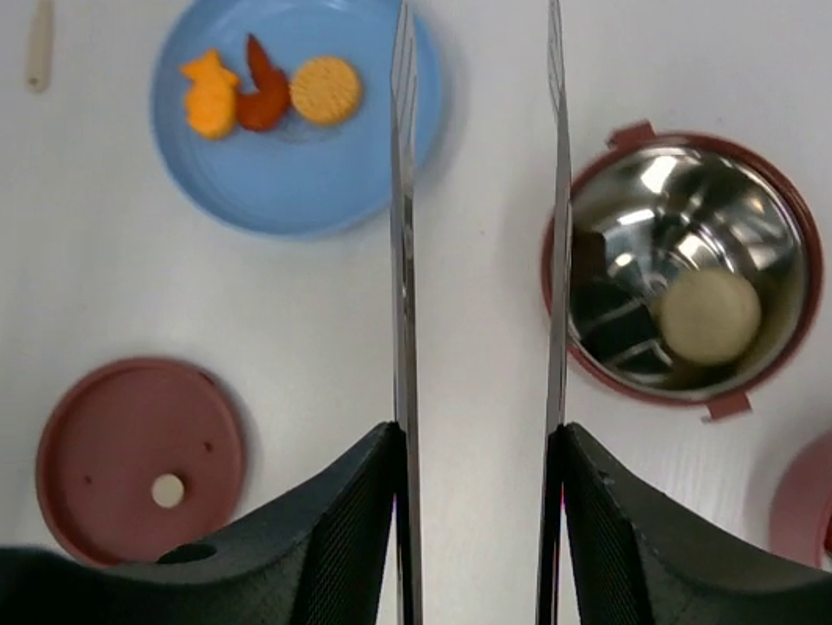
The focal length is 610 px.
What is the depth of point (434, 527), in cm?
40.0
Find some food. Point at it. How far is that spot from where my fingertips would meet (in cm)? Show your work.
Where the fingertips would meet: pixel (476, 430), depth ≈ 14.9 cm
Food: pixel (327, 91), depth ≈ 41.6 cm
Forward = object depth - fingertip depth = 41.6 - 14.9 = 26.7 cm
Right of the fingertips ≈ -10.9 cm
Down from the fingertips ≈ -19.5 cm
Total distance = √(forward² + right² + down²) = √(26.7² + (-10.9)² + (-19.5)²) = 34.8 cm
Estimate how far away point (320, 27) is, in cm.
43.1
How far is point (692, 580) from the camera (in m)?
0.06
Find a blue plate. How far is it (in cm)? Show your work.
Pixel: (302, 178)
Opposite edges: (151, 93), (388, 105)
Span in pixels = √((388 - 151)² + (105 - 93)²) = 237 px
Physical span ≈ 16.1 cm
Distance = focal length · physical span / span in pixels = 610 · 16.1 / 237 = 41.4 cm
